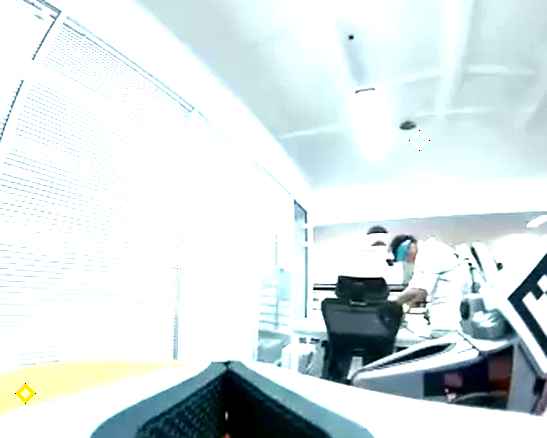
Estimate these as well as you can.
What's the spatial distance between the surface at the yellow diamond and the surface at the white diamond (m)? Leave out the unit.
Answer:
5.03
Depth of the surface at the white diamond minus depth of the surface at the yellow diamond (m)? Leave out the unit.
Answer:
3.52
